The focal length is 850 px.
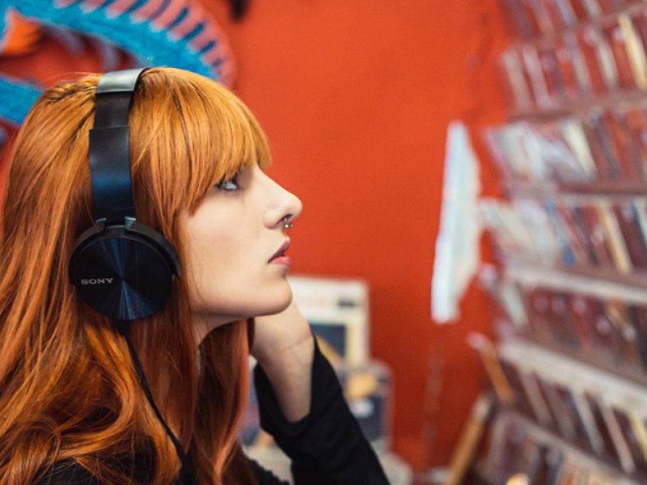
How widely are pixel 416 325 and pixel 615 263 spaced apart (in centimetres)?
95

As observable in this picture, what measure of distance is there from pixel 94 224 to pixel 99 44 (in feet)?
5.84

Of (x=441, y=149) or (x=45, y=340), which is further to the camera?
(x=441, y=149)

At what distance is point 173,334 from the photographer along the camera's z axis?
105 cm

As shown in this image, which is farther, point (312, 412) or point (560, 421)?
point (560, 421)

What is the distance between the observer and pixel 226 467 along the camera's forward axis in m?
1.24

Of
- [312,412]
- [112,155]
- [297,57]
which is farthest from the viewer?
[297,57]

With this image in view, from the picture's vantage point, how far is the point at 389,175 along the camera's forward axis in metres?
2.83

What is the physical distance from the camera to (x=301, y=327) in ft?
4.14

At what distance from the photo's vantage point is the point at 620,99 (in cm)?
205

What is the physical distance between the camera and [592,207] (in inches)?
80.2

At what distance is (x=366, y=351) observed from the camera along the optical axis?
260cm

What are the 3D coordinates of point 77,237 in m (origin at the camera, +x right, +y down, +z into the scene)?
(-0.29, -0.01, 1.00)

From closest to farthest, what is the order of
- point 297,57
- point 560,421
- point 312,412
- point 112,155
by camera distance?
1. point 112,155
2. point 312,412
3. point 560,421
4. point 297,57

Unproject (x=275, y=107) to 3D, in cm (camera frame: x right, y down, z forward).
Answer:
(-15, -44, 275)

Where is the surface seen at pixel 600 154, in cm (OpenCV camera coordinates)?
(67, -21, 207)

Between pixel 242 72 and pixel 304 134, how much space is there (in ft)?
0.92

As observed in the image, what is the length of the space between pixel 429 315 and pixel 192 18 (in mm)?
1240

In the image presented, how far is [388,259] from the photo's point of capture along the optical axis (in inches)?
112

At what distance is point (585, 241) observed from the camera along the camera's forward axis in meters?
2.15

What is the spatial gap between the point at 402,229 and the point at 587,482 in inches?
42.5

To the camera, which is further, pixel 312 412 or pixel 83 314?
pixel 312 412

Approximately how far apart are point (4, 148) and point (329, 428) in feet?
5.85
